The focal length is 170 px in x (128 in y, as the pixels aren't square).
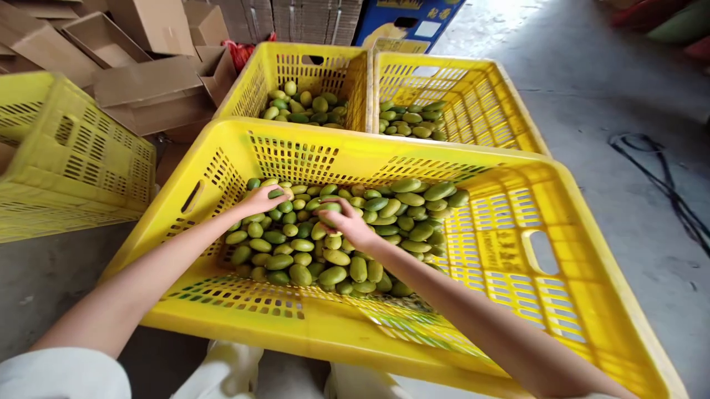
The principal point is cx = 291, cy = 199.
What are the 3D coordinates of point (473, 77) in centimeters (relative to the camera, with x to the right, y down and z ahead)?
(55.6, -49.4, 52.5)

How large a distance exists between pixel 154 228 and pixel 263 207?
0.576 feet

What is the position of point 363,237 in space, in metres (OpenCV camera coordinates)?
(0.112, 0.077, 0.265)

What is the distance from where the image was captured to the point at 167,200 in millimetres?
259

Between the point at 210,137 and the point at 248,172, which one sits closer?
the point at 210,137

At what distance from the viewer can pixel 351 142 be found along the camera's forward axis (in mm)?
320

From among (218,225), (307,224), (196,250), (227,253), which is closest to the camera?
(196,250)

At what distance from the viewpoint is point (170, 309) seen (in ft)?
0.68

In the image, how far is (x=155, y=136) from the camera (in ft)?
2.21

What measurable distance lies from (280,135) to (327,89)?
19.88 inches

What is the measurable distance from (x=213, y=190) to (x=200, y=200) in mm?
50

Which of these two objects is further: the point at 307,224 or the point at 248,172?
the point at 248,172

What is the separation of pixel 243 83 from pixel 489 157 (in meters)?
0.58

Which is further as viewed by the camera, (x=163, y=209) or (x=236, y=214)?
(x=236, y=214)

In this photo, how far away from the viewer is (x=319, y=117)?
0.55m

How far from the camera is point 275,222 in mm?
524

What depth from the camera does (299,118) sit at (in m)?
0.56

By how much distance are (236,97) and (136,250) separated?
484 mm

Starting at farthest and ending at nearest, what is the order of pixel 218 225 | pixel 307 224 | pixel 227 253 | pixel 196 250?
pixel 227 253 → pixel 307 224 → pixel 218 225 → pixel 196 250

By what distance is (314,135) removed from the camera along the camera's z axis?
0.32 m

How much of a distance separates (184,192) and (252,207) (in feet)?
0.39

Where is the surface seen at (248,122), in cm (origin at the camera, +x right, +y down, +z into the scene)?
(-7.8, -19.0, 32.0)

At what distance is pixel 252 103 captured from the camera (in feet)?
1.76
